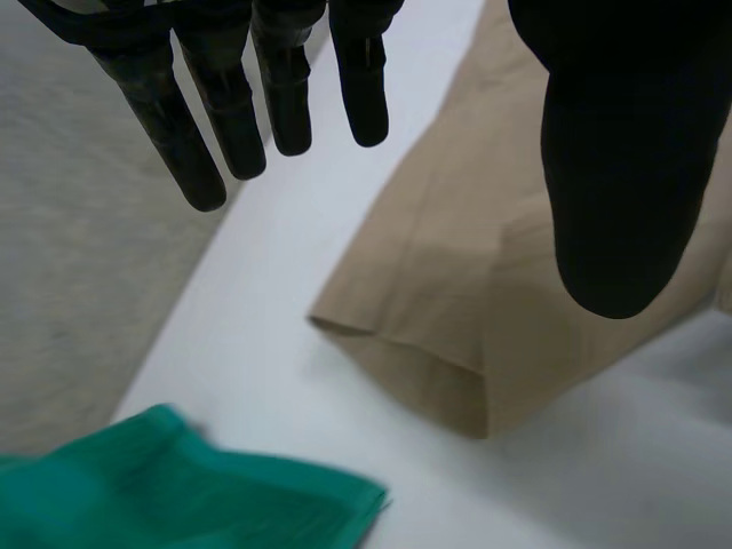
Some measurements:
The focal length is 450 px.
I want the one farther from the camera, the surface at (205, 285) or the surface at (590, 442). Of the surface at (205, 285) and the surface at (590, 442), the one sitting further away is the surface at (205, 285).
Give me the depth of the surface at (181, 496). No need to be exact. Relative to the camera, the surface at (181, 496) sits at a depth of 0.28 meters.
Tell me the distance from the viewpoint to the surface at (444, 471). No need to be exact. From the viewpoint of this photo, the surface at (444, 471) is 0.19 meters away.
